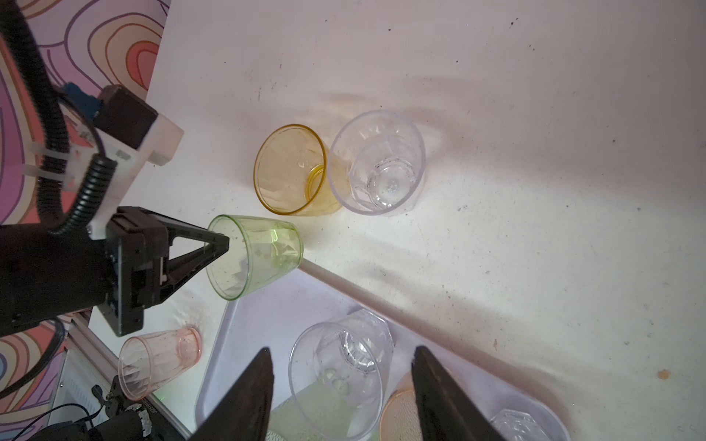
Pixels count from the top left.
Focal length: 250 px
Q1. Along the approach axis only, how far from the fingertips to the pink translucent tumbler?
A1. I'd say 6.3 inches.

Q2. How much reach is still needed along the approach axis to get level with the tray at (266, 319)?
A2. Around 7.2 inches to go.

Q3. Left of the end effector or right of it, where's the pink translucent tumbler?
A3. My answer: left.

